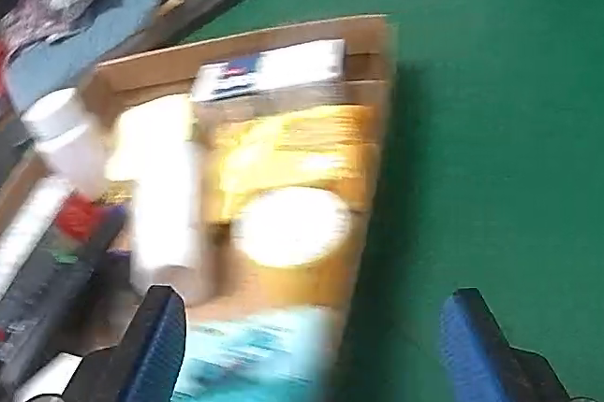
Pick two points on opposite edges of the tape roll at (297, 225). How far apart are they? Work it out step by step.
Real size ≈ 4.3 cm
Edge pixels: (235, 246), (348, 246)
Size in the image = 348 - 235 = 113 px
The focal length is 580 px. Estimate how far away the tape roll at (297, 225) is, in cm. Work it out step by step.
Distance from the camera = focal length · real size / size in the image = 580 · 4.3 / 113 = 22.1 cm
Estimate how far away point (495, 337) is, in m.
0.10
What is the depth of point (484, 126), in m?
0.28
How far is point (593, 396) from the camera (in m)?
0.17
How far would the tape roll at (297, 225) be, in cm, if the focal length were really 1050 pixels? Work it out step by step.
Distance from the camera = focal length · real size / size in the image = 1050 · 4.3 / 113 = 40.0 cm
